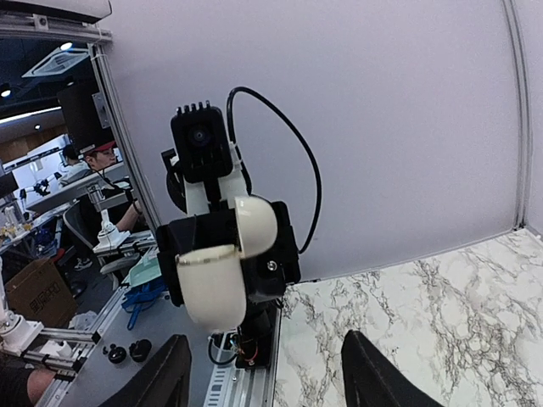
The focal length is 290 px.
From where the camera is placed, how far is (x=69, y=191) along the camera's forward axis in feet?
2.449

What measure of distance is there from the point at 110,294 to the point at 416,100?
2.749 metres

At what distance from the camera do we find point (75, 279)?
111.02 inches

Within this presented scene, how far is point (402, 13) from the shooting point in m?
0.502

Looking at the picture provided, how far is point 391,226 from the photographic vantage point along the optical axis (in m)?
0.693

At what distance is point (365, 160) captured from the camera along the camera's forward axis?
2.105ft

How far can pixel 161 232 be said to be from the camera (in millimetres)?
206

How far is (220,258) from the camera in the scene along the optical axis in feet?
0.304

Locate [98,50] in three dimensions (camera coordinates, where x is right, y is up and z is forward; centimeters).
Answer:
(-40.3, 36.9, 56.8)

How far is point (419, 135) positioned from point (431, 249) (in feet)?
1.040

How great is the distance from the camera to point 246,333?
54.8 cm

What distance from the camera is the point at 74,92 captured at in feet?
2.333

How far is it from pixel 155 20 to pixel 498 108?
864 mm

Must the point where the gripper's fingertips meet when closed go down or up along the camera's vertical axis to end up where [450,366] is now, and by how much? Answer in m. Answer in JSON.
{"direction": "down", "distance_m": 0.222}

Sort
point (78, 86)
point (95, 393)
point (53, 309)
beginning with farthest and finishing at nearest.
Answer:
1. point (53, 309)
2. point (78, 86)
3. point (95, 393)

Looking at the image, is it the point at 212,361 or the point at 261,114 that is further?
the point at 261,114

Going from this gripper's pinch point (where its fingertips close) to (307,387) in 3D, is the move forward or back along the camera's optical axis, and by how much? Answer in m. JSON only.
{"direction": "forward", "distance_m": 0.334}

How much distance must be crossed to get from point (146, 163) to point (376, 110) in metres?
0.567

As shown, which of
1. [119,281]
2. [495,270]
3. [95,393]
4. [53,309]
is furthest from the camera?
[53,309]

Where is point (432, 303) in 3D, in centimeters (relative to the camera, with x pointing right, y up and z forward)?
(34.3, -20.9, 50.5)

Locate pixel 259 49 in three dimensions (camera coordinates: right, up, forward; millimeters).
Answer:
(-11, 328, 572)

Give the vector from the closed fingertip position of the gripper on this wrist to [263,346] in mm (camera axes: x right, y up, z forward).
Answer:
(-3, -235, 439)

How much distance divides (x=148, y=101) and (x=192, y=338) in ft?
1.863

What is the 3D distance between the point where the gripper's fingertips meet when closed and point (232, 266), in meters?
0.033

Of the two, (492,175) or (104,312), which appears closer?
(492,175)

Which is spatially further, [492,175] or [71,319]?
[71,319]

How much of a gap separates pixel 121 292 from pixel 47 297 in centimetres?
191.8
